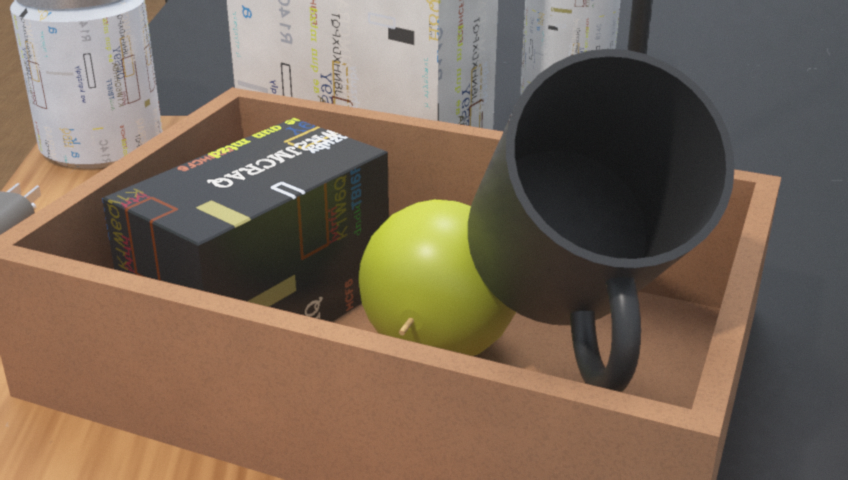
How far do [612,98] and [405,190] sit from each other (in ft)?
0.605

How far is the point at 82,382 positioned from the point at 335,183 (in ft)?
0.460

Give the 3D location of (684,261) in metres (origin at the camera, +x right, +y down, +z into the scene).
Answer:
(0.130, 0.011, 0.510)

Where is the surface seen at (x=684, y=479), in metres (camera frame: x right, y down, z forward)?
(0.085, 0.078, 0.333)

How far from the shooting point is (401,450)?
1.237 ft

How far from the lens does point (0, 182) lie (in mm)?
2685

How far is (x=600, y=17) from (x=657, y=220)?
305 mm

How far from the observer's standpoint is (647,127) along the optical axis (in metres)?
0.399

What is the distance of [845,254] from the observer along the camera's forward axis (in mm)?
567

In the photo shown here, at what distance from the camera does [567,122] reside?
0.416m

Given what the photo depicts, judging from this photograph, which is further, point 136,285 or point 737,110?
point 737,110

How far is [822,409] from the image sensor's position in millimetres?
450

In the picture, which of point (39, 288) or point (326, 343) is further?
point (39, 288)

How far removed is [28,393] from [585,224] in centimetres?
25.5

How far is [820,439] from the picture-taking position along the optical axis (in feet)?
1.420

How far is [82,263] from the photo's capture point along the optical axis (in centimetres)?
41.1

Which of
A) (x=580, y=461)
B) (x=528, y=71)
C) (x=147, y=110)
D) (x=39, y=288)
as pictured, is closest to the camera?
(x=580, y=461)
